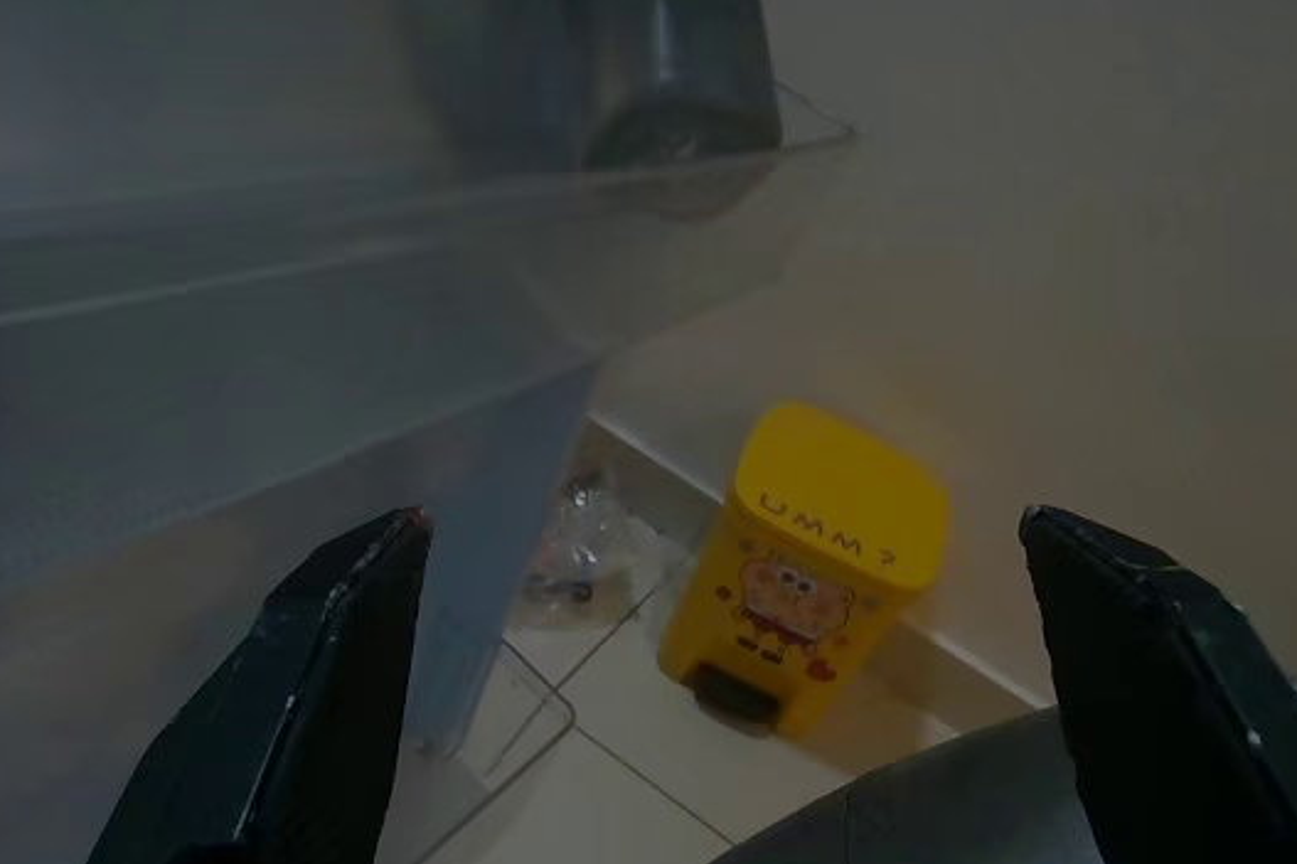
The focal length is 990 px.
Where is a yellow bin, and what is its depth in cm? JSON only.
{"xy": [823, 569], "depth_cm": 96.3}
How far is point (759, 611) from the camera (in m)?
1.020
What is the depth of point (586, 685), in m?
1.054
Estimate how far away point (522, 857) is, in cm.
87.9
